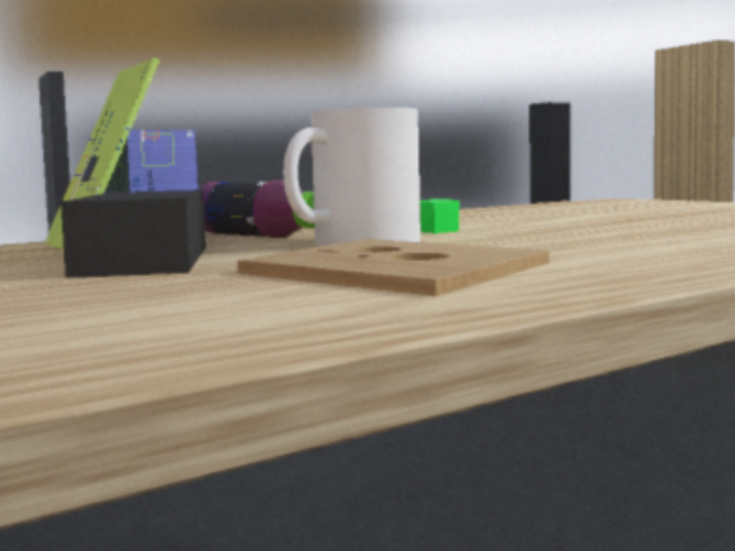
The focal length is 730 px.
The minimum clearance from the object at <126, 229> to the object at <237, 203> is 6.1 cm.
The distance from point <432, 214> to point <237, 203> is 16.8 cm.
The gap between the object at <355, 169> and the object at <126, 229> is 6.1 cm.
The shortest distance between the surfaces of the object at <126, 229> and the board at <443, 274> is 3.1 cm.
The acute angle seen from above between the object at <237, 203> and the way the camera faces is 53°.
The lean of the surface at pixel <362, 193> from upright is 0°.
